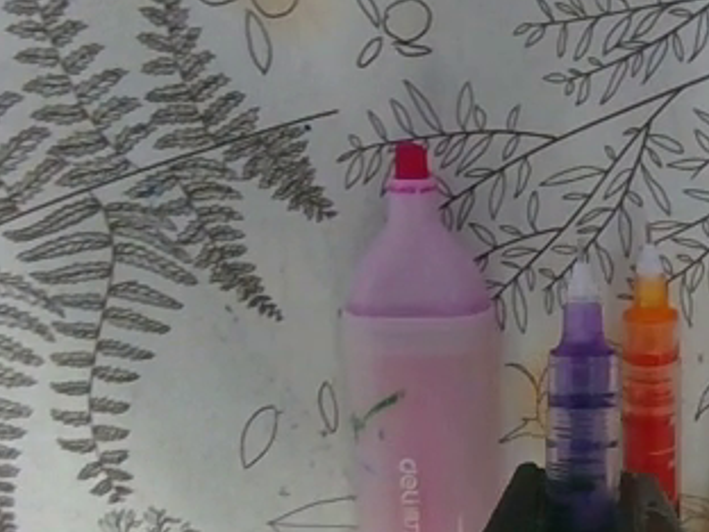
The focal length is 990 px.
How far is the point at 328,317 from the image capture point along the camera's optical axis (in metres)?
0.166

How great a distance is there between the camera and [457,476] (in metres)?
0.154

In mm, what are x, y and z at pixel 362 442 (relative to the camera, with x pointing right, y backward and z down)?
(1, -159, 28)

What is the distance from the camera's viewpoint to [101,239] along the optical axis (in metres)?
0.171

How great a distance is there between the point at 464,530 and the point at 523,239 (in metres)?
0.048

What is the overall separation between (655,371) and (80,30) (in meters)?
0.101

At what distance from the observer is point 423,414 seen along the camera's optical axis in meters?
0.152

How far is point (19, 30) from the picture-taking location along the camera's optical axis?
0.165 m

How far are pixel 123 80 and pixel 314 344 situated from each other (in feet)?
0.160

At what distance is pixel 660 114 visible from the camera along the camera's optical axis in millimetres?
149

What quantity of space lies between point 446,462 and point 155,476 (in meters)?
0.054

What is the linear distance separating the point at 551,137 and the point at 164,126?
5.9cm

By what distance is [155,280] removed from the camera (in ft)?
0.560

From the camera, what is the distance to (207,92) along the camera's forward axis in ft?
0.531

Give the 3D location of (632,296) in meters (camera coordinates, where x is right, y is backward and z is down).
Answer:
(0.045, -0.155, 0.005)

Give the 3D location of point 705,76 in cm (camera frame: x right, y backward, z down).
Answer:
(5.3, -14.6, -2.9)

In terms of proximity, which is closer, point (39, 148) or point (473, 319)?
point (473, 319)

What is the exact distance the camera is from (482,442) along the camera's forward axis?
0.155 m

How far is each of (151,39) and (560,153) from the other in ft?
0.207
